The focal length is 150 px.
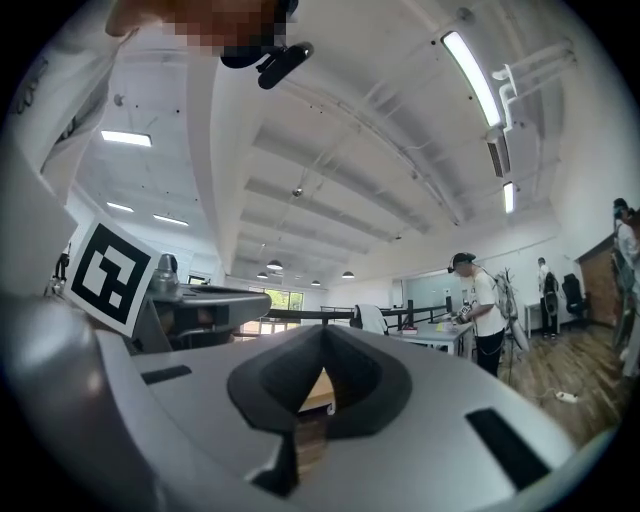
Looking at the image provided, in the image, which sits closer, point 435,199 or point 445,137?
point 445,137

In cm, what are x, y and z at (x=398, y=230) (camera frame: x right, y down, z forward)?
(270.9, -75.3, 521.8)

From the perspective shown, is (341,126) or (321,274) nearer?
(341,126)

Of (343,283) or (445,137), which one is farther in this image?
(343,283)

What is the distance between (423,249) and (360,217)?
2666mm

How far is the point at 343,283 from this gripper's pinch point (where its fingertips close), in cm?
708.4

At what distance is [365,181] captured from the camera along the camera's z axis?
315.9 centimetres

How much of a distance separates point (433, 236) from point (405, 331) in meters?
4.47

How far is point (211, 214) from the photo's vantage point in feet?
6.18

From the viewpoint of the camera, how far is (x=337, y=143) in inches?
91.81

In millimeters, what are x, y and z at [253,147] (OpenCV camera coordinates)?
(-1342, -1935, 2330)

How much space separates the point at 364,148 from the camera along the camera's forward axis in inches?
92.10

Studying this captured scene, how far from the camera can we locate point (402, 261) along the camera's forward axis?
5.55 metres

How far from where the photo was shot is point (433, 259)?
14.959ft

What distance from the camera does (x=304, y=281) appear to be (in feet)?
22.90

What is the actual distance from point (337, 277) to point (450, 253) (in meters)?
4.77

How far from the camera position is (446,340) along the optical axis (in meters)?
1.09

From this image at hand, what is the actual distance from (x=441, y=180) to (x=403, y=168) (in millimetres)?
985

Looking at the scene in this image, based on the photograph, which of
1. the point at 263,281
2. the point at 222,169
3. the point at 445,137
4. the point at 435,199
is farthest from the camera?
the point at 263,281

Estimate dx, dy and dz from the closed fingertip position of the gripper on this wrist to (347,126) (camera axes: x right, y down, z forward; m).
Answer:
(0.334, -1.886, 1.725)

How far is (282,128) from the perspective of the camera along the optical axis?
2.09 metres

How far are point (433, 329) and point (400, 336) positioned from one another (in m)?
0.56

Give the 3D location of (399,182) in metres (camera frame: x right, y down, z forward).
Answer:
(1.658, -1.529, 2.996)

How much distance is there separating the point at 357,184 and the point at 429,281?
452.4 cm

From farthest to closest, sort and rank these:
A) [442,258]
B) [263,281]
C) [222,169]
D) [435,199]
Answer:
1. [263,281]
2. [442,258]
3. [435,199]
4. [222,169]

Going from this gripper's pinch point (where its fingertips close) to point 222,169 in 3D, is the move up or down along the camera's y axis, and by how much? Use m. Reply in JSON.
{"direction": "up", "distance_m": 1.023}

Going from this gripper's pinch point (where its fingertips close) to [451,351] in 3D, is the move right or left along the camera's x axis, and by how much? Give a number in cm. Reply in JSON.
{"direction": "right", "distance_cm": 120.0}
